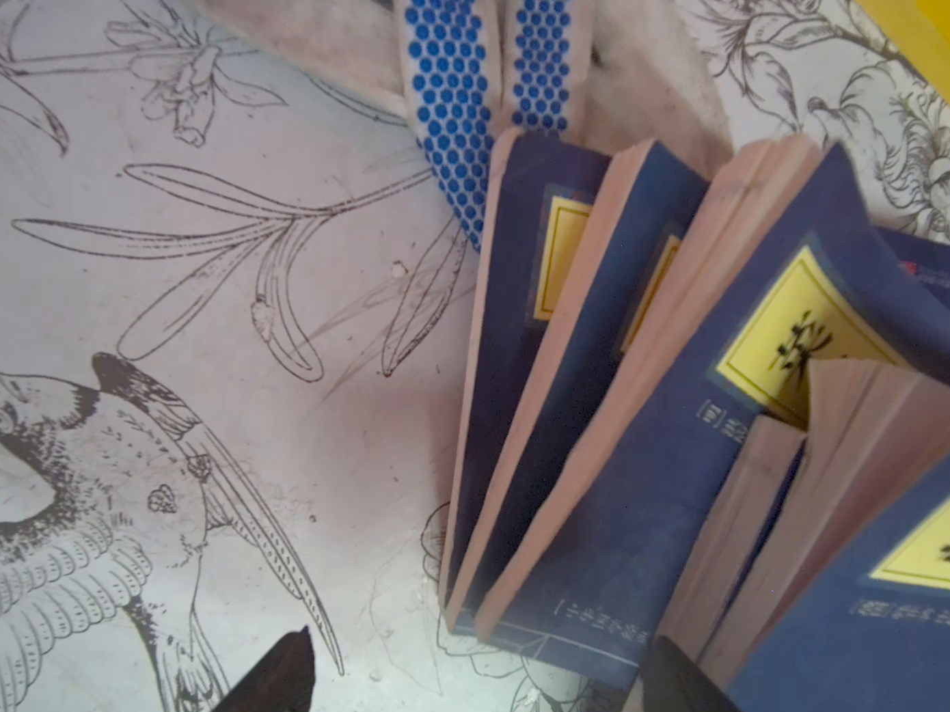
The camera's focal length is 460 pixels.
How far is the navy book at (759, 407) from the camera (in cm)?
11.4
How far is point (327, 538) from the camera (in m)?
0.139
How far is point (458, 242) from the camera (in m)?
0.143
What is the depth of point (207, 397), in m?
0.129
